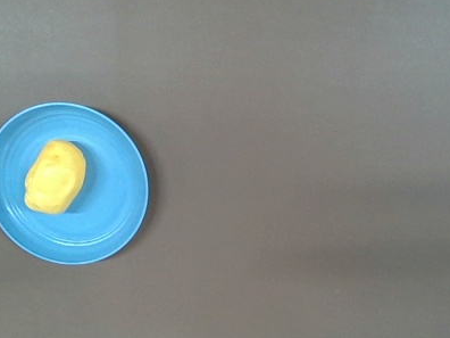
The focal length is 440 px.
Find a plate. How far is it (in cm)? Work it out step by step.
Location: (105, 215)
Endpoints: (66, 102), (66, 263)
Size in the image = 263 - 102 = 161 px
Actual size ≈ 19.9 cm
Depth = focal length × actual size / size in the image = 440 × 19.9 / 161 = 54.4 cm
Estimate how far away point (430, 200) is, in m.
0.542
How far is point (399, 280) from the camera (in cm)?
56.8
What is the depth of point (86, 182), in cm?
53.8
